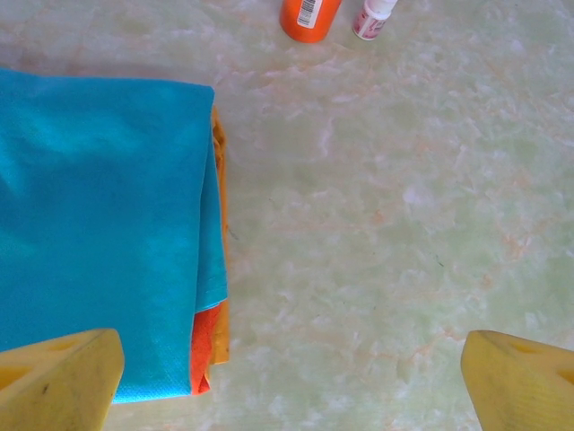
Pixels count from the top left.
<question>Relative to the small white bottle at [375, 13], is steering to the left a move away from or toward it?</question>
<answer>Away from.</answer>
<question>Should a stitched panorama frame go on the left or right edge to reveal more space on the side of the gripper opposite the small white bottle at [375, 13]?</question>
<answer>Left.</answer>
